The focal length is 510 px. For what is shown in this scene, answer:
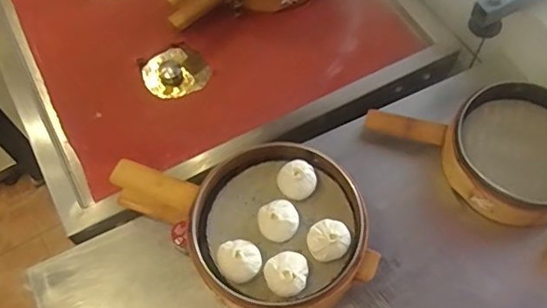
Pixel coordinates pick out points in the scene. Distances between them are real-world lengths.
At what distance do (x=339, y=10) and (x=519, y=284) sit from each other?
475 mm

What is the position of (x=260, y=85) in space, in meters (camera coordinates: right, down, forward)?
(-0.019, -0.103, 0.781)

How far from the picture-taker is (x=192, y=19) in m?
0.823

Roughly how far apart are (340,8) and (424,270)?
1.397 feet

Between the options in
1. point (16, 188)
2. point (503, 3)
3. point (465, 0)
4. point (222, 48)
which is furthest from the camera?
point (16, 188)

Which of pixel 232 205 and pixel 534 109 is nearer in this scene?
pixel 232 205

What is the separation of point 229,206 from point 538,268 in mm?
377

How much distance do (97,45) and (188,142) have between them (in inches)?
8.86

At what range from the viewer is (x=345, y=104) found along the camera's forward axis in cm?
73.7

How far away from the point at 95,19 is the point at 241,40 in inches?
9.23

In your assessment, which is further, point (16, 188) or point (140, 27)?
point (16, 188)

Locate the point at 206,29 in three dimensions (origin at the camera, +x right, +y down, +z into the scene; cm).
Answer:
(-10.3, -19.5, 82.4)

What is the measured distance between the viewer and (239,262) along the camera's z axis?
0.502 m

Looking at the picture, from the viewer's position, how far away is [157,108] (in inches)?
30.22

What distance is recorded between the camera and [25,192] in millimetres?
1520

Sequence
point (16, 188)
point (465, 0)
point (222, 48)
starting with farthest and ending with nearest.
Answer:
point (16, 188) → point (222, 48) → point (465, 0)

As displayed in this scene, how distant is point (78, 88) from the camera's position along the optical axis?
778 mm

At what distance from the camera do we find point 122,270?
2.034 feet

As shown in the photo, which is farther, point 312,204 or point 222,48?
point 222,48

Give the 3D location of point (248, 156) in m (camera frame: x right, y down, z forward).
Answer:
(-0.027, 0.003, 0.580)

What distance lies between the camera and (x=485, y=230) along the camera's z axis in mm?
631

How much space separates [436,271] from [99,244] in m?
0.411

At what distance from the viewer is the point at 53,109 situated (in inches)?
30.61
